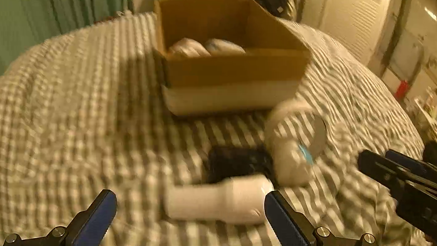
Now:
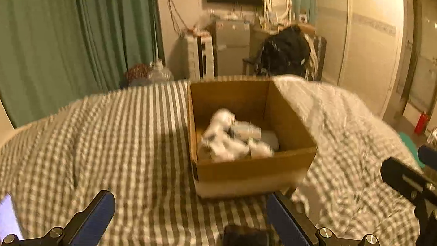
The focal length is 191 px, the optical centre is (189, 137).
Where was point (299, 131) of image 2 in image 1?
[287, 43]
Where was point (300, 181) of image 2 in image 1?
[290, 99]
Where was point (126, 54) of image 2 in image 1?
[94, 7]
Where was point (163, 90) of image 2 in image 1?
[130, 21]
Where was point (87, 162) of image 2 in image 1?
[45, 99]
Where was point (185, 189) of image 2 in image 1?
[155, 110]
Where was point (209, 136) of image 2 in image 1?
[181, 45]
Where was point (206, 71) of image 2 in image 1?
hidden
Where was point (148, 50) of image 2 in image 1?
[117, 1]
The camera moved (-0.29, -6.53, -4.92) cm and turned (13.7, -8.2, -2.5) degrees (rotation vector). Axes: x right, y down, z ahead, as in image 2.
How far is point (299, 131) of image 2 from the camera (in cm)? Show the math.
In image 1: (287, 43)
Lens distortion: too large to triangulate
Depth ≈ 27.7 cm
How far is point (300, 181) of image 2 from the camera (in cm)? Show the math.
In image 1: (290, 99)
Lens distortion: too large to triangulate
Depth ≈ 26.5 cm
